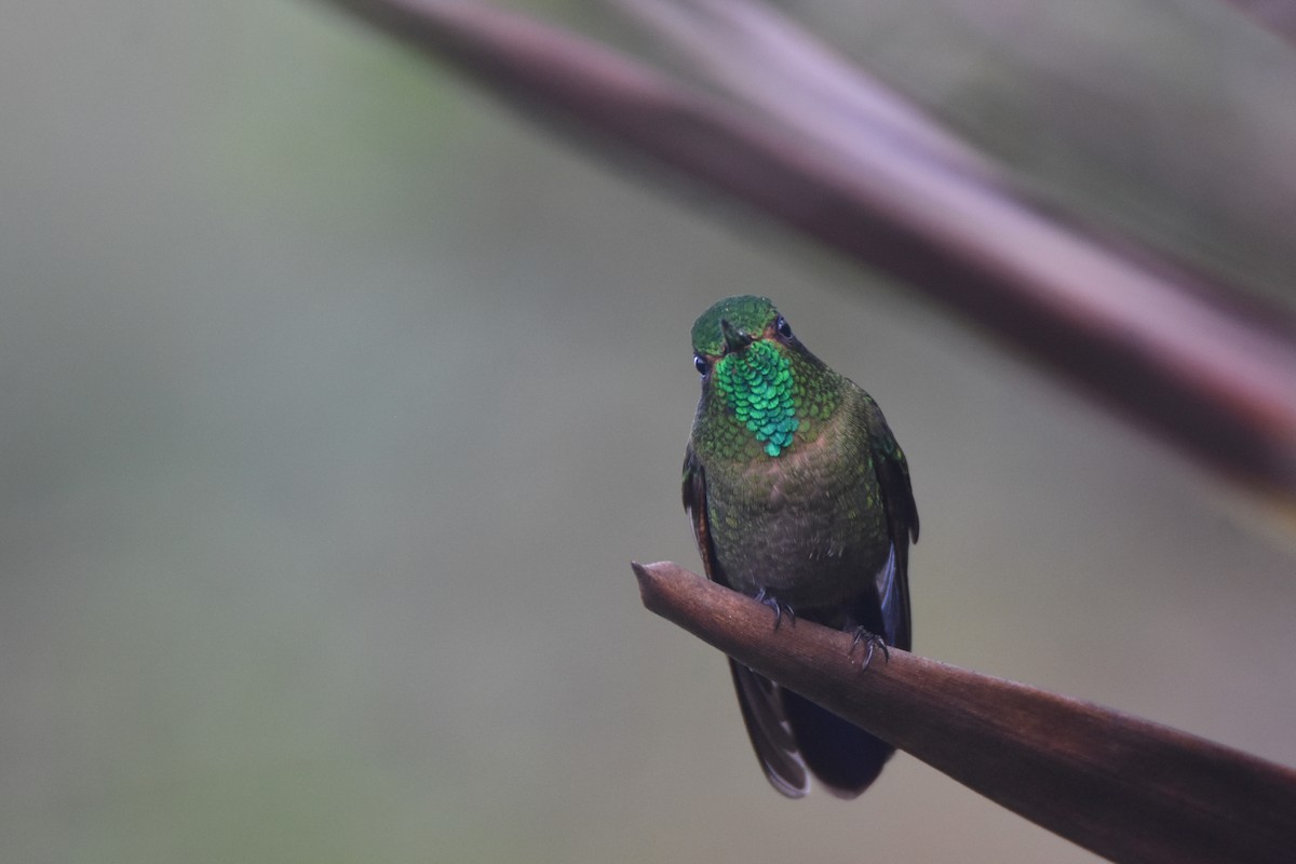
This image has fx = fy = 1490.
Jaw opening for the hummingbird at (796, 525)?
3.6 centimetres.
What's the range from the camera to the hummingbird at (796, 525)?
24.4 centimetres.
